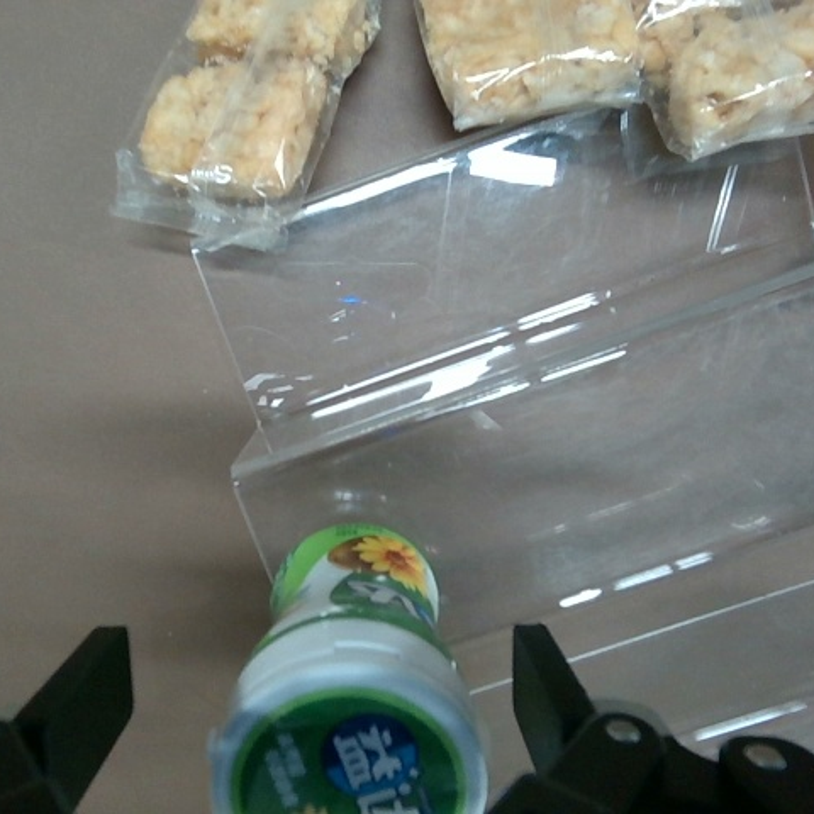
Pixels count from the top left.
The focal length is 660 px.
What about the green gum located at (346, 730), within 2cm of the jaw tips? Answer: No
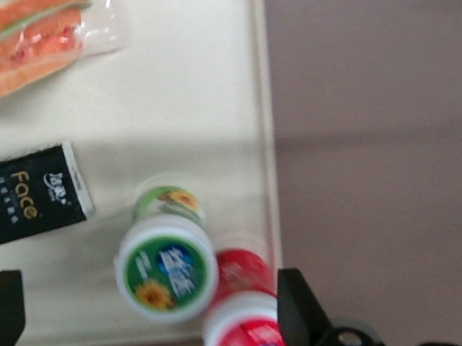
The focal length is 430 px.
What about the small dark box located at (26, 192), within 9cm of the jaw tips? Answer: No
